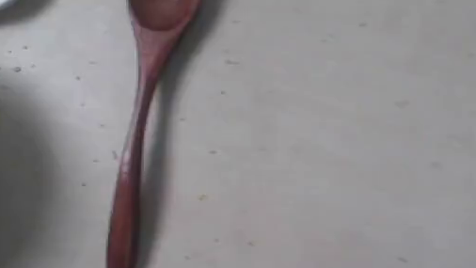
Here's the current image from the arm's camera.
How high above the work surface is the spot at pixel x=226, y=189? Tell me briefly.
It's 0.0 cm up.
